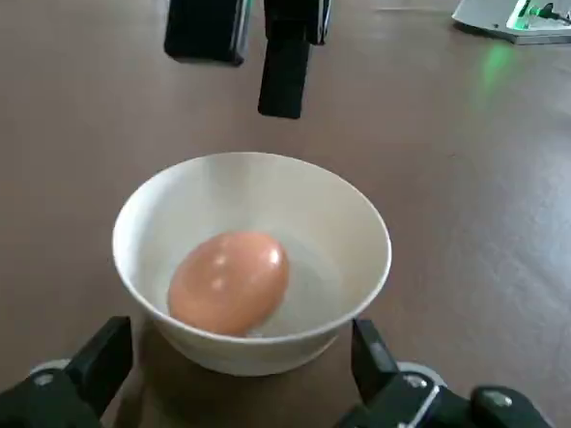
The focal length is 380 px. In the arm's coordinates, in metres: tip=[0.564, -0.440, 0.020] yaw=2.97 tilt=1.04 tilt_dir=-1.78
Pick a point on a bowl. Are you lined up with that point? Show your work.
Bowl: at (325, 244)
Going straight down, the gripper lands at: (243, 324)
Gap right in the image ~ 0.041 m
Gap up in the image ~ 0.054 m
Image right, in the arm's axes = (cos(yaw), sin(yaw)) = (cos(2.97), sin(2.97)) = (-0.985, 0.171)
Image up, in the arm's axes = (-sin(yaw), cos(yaw)) = (-0.171, -0.985)
Move = gap right * image right + gap up * image up = 0.041 * (-0.985, 0.171) + 0.054 * (-0.171, -0.985) = (-0.050, -0.046) m
Goal = tip + move = (0.564, -0.440) + (-0.050, -0.046) = (0.514, -0.486) m
Distance to move = sqrt((-0.050)**2 + (-0.046)**2) = 0.068 m
Lined up (within 0.02 m)? 0.068 >= 0.02, so no
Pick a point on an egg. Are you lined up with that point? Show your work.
Egg: at (230, 282)
Going straight down, the gripper lands at: (243, 324)
Gap right in the image ~ -0.007 m
Gap up in the image ~ 0.014 m
Image right, in the arm's axes = (cos(yaw), sin(yaw)) = (cos(2.97), sin(2.97)) = (-0.985, 0.171)
Image up, in the arm's axes = (-sin(yaw), cos(yaw)) = (-0.171, -0.985)
Move = gap right * image right + gap up * image up = -0.007 * (-0.985, 0.171) + 0.014 * (-0.171, -0.985) = (0.005, -0.015) m
Goal = tip + move = (0.564, -0.440) + (0.005, -0.015) = (0.569, -0.455) m
Distance to move = sqrt(0.005**2 + (-0.015)**2) = 0.016 m
Lined up (within 0.02 m)? 0.016 < 0.02, so yes
